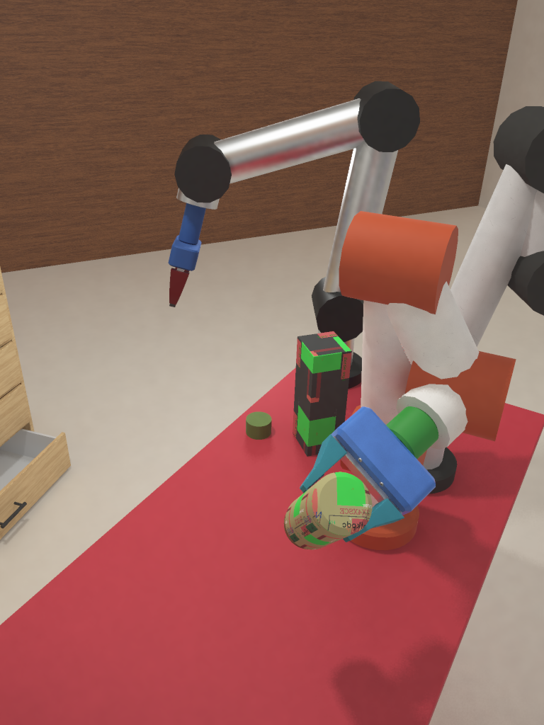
Question: Is the jar located at (329, 511) farther from the camera than the box located at (319, 389), or is it the other way around?
Answer: box

Question: Between the cylinder located at (258, 425) and the point at (240, 407), which is nearer the lens?
Answer: cylinder located at (258, 425)

Question: For this photo, is the point at (8, 226) or the point at (527, 358) closer to the camera?
Answer: point at (527, 358)

Question: Roughly how much farther back than the point at (286, 394) is the point at (149, 270) (feet)?
Answer: 7.7

